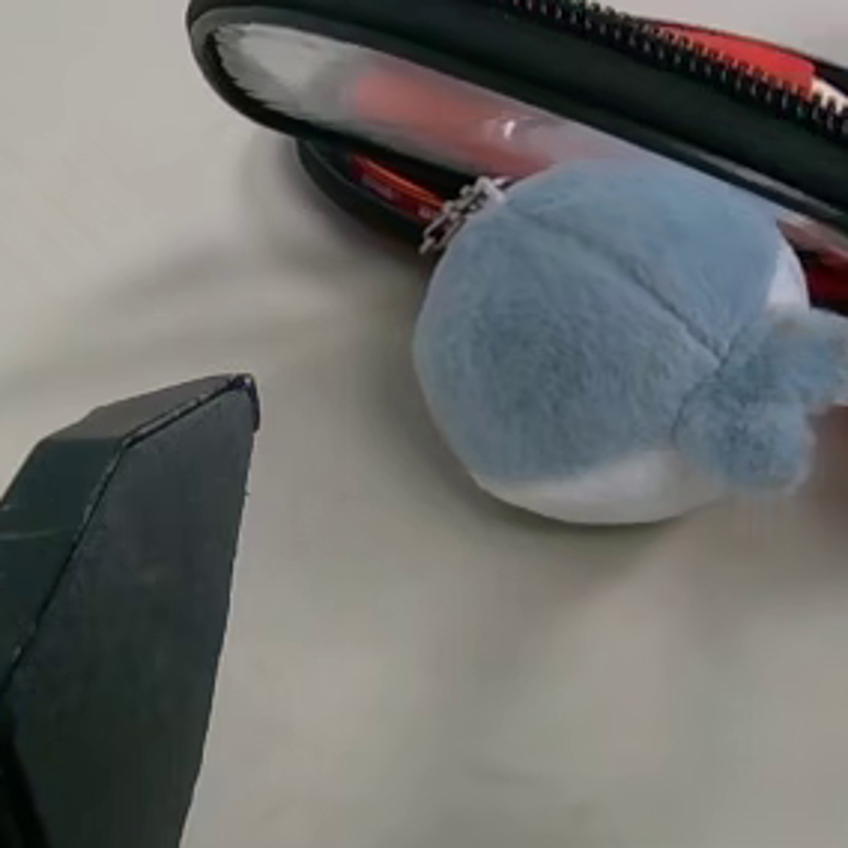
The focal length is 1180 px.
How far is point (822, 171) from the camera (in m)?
0.141
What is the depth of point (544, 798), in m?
0.183
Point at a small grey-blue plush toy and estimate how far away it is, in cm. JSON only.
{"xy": [628, 359], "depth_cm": 19.6}
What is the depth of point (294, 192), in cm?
31.7
